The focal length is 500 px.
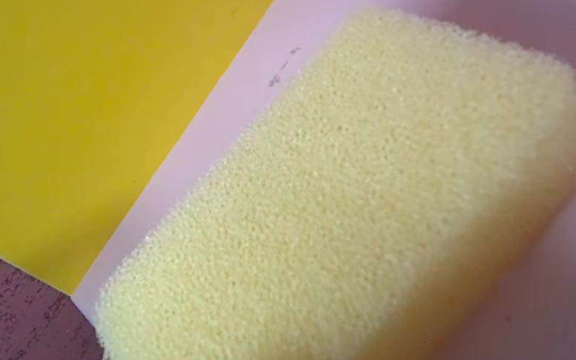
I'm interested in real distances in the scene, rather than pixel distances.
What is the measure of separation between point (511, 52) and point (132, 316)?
0.101m

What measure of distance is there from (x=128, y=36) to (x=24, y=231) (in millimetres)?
80

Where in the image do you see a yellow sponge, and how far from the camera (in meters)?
(343, 217), 0.105 meters

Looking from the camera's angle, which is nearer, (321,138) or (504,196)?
(504,196)

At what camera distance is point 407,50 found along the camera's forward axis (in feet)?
0.392

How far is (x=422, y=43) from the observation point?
11.8 cm

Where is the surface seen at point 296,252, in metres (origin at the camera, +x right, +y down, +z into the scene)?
(0.002, 0.014, 0.106)

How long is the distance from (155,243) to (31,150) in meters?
0.082

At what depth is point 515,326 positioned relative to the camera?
10.4 centimetres

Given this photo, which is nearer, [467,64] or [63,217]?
[467,64]

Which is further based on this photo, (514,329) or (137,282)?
(137,282)

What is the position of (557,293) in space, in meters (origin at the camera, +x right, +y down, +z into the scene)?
(0.054, 0.021, 0.102)

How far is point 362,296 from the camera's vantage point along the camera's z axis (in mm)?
95

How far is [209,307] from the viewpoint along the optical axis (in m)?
0.110

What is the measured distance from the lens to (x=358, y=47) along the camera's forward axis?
12.9cm

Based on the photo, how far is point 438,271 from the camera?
0.308 feet

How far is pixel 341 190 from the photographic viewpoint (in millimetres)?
109

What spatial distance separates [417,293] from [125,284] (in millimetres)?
72
